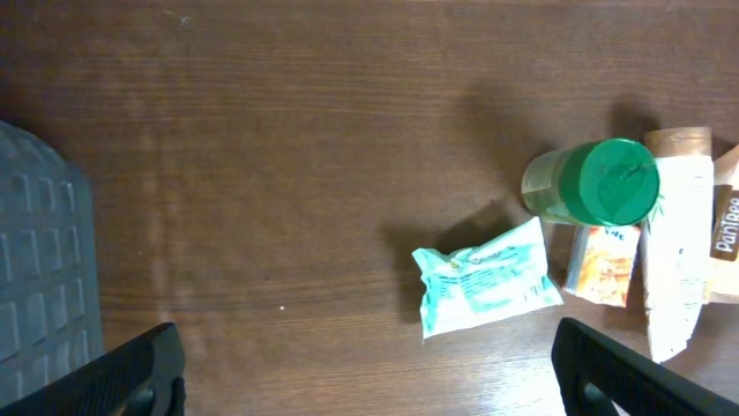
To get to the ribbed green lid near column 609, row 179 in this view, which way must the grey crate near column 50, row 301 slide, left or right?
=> right
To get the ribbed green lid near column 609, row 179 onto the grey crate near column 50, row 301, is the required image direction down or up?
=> down
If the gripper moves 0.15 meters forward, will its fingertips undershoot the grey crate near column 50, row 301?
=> no
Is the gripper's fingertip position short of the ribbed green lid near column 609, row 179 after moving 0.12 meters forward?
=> yes
